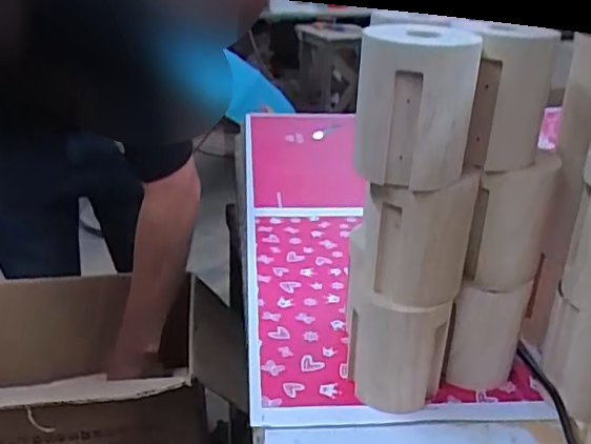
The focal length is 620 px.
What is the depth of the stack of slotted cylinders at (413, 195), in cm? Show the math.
Edge pixels: (423, 24), (406, 413)
True size ≈ 31.4 cm
Size in pixels = √((423 - 406)² + (413 - 24)²) = 389 px
Distance from the camera = focal length × true size / size in pixels = 620 × 31.4 / 389 = 50.0 cm
